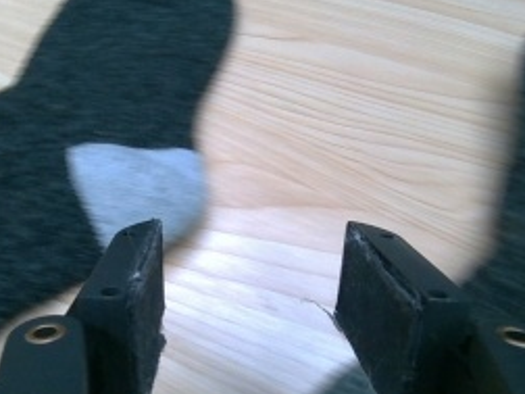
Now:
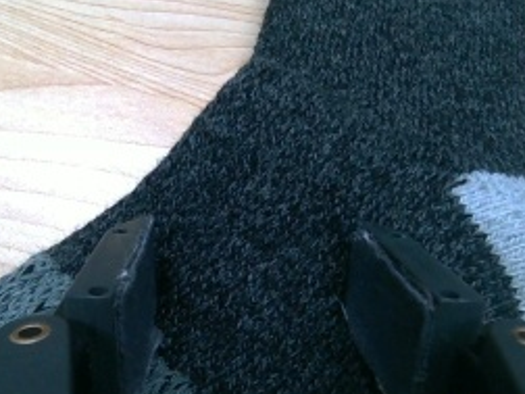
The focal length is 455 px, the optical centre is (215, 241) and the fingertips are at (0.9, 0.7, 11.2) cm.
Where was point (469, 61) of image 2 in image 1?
out of view
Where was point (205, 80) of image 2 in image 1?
[446, 215]
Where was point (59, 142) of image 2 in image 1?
[330, 259]
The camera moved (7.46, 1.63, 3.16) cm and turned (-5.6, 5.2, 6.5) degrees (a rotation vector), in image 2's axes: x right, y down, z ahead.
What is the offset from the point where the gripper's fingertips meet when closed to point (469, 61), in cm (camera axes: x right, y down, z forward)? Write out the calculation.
In image 1: out of view, so can't triangulate
Estimated depth ≈ 13.2 cm
Right of the camera ≈ 7.5 cm
Down from the camera ≈ -5.3 cm
From the fingertips = (right, down, depth) - fingertips = (7.5, -5.3, 13.2) - (0.9, 0.7, 11.2) = (6.6, -6.0, 2.0) cm
Would closing now pinch that exact spot? no
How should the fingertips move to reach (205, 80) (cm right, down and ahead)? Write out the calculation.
In image 1: (446, 215)
Lens distortion: small
With the camera's turn undone = (446, 215) rotated by (5.6, -5.2, -6.5) degrees = (392, 149)
Shift in x = 392 - 205 = 187 px
Pixels from centre = 392 - 215 = 177 px
Depth = (focal length × move right - pixels from centre × move ahead) / shift = (455 × 7.46 - 177 × 3.16) / 187 = (3394.3 - 559.32) / 187 = 2834.98 / 187 = 15.2 cm
Right of the camera = (x - centre x) × depth / focal length = (205 - 215) × 15.2 / 455 = -0.3 cm
Down from the camera = (y - centre y) × depth / focal length = (80 - 241) × 15.2 / 455 = -5.4 cm
From the fingertips = (right, down, depth) - fingertips = (-0.3, -5.4, 15.2) - (0.9, 0.7, 11.2) = (-1.2, -6.1, 4.0) cm
Would closing now pinch that exact spot? no
